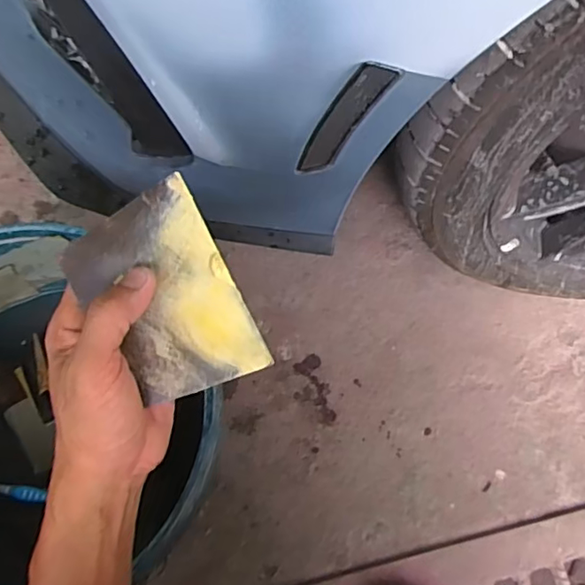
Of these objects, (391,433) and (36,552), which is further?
(391,433)

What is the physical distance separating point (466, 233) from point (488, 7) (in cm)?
30.6

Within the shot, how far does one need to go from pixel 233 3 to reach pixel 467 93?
19.4 centimetres

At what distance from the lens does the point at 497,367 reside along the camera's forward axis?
0.773 metres

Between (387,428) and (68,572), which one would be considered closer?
(68,572)

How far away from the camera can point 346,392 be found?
759 millimetres

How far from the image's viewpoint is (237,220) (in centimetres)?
60.1

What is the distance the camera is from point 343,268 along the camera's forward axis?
2.695 ft

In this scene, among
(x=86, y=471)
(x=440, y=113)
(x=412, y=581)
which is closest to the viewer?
(x=86, y=471)

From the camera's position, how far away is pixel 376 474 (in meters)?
0.724

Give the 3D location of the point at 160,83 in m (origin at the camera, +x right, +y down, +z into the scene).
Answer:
(-0.095, -0.150, 0.399)

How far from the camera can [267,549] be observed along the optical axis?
0.694m

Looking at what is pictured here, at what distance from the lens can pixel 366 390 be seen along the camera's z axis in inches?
29.97

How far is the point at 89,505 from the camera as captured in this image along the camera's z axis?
316 mm

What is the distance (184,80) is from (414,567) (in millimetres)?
608

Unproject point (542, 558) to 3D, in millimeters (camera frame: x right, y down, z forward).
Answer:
(302, 321, 695)

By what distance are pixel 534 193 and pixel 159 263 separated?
40.8cm

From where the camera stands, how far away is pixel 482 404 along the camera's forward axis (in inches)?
29.85

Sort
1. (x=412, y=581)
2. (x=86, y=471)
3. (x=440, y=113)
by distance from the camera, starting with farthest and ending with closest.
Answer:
(x=412, y=581) > (x=440, y=113) > (x=86, y=471)

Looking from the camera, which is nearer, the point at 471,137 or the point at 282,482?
the point at 471,137

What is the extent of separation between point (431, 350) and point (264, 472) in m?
0.278

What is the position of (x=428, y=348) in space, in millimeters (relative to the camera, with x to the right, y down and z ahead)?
(187, 77, 781)

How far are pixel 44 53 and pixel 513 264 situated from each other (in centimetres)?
58.1
